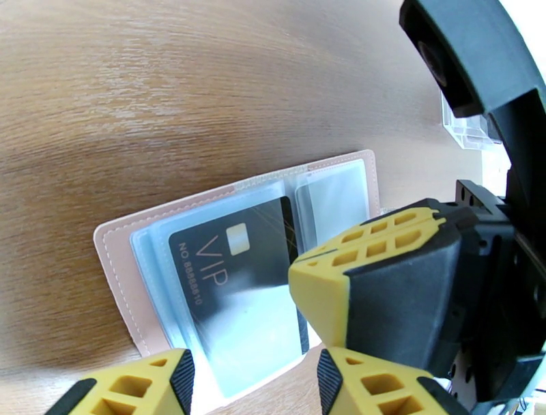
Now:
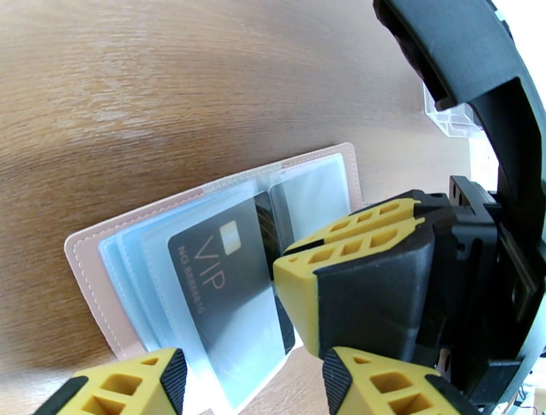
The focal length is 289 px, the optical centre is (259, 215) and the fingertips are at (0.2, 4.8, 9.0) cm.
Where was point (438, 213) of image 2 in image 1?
[458, 213]
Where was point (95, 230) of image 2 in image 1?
[125, 221]
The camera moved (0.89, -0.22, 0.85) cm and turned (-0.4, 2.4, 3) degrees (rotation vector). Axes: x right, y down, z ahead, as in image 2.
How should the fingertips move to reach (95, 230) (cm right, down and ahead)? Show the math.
In image 1: (125, 221)
Lens distortion: too large to triangulate
Estimated depth ~ 9.0 cm
Right of the camera ~ -5.9 cm
Down from the camera ~ 0.5 cm
From the fingertips = (right, down, depth) - fingertips = (-5.9, 0.5, 9.0) - (0.2, 4.8, 9.0) = (-6.1, -4.3, 0.0) cm
Would closing now pinch that exact spot? no
